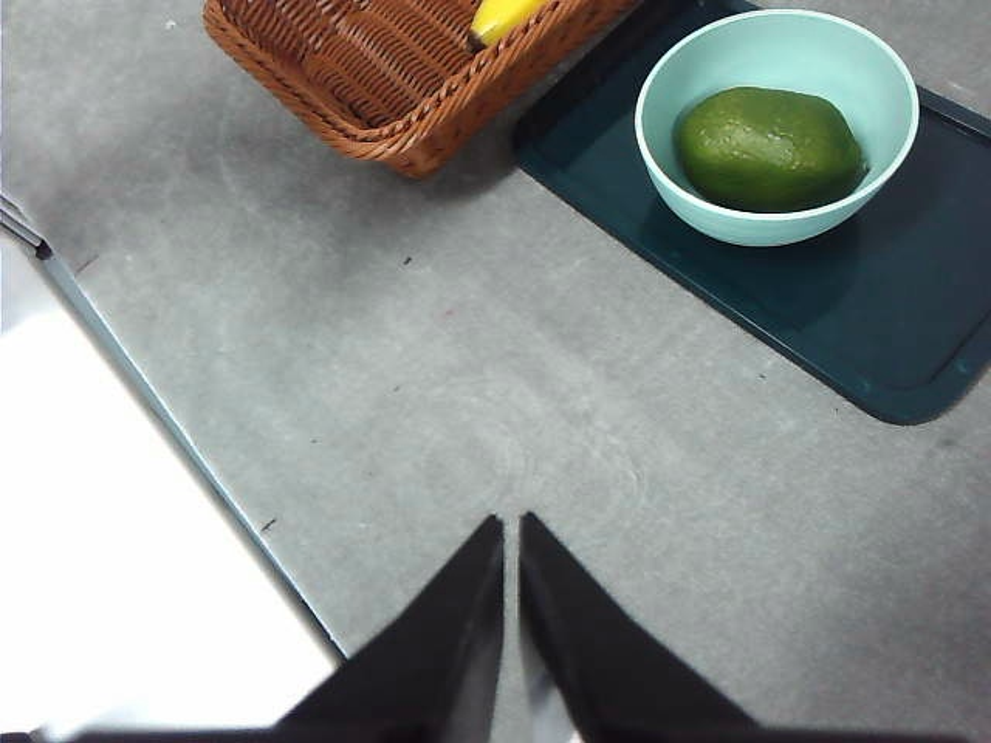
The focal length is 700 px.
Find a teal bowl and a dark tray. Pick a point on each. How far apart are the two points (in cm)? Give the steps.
Teal bowl: pixel (666, 70), depth ≈ 33.0 cm
Dark tray: pixel (912, 333), depth ≈ 31.6 cm
Offset across the image ≈ 16.5 cm
Depth offset = 33.0 − 31.6 = 1.4 cm
Straight-line distance = √(offset across the image² + depth offset²) = √(16.5² + 1.4²) = 16.6 cm
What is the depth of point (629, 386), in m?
0.337
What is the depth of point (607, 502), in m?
0.317
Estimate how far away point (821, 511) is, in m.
0.299
